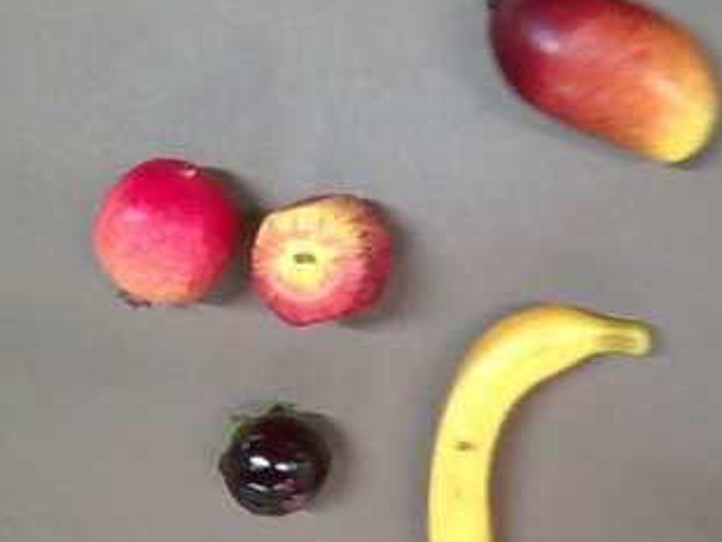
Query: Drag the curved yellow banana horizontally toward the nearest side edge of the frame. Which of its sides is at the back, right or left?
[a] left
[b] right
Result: a
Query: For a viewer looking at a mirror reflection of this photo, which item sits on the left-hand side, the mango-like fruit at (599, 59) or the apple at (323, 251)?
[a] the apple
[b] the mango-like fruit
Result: b
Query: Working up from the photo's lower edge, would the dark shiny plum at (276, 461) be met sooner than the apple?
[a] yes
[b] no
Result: a
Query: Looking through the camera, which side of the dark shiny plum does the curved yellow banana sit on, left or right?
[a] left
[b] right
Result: b
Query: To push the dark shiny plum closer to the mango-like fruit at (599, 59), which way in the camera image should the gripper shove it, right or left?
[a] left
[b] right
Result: b
